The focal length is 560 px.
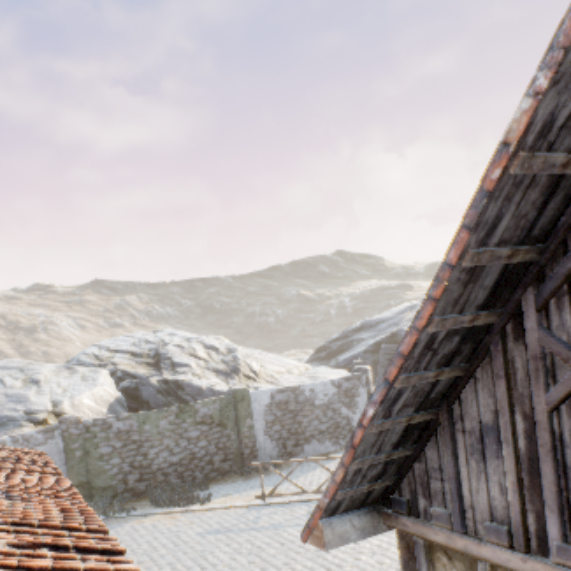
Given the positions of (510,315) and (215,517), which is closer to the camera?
(510,315)

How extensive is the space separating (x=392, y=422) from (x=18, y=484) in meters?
5.24

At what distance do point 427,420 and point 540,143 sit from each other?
82.5 inches

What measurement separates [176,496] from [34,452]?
7.77 m

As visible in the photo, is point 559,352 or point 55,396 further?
point 55,396

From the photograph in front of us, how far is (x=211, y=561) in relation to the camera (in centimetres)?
1185

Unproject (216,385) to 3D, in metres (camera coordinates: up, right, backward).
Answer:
(-4.52, -3.04, -24.13)

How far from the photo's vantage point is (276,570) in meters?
11.0

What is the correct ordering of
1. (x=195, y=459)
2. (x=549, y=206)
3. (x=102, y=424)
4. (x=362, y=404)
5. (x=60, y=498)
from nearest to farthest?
(x=549, y=206) < (x=60, y=498) < (x=102, y=424) < (x=195, y=459) < (x=362, y=404)

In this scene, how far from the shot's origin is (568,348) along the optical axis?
3173 millimetres

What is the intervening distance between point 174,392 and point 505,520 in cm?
2075

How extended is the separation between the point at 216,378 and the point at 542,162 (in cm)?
2646

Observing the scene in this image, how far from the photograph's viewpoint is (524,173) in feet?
9.15

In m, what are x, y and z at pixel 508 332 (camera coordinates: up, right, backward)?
(-0.32, 1.37, -3.55)

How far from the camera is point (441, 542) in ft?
13.2

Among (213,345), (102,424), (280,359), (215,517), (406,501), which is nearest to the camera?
(406,501)

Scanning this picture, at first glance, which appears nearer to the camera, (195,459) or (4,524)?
(4,524)

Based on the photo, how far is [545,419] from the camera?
129 inches

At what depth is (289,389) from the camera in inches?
877

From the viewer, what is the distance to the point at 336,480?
162 inches

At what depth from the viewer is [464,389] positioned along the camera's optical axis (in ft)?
12.7

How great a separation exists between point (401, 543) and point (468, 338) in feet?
7.78

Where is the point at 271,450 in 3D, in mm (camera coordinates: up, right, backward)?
(-6611, -578, -21422)
